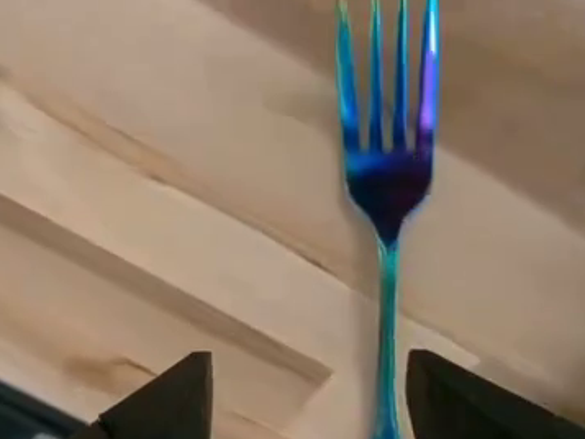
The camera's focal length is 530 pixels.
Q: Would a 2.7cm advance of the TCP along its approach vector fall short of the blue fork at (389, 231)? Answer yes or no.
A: yes
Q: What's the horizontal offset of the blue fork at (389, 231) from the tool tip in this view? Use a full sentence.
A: In the left-right direction, the blue fork at (389, 231) is displaced from the claw by 2.8cm to the right.
